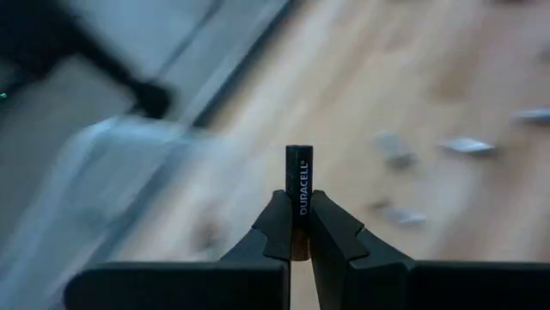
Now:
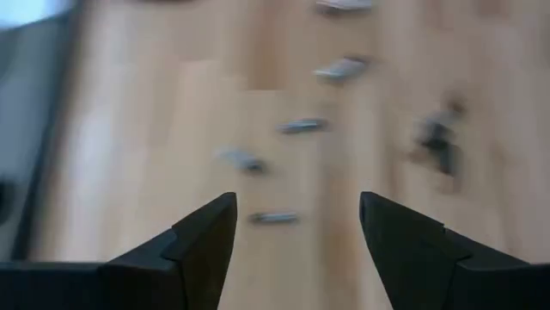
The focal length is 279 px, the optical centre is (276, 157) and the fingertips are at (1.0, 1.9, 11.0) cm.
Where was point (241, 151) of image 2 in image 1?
[397, 143]
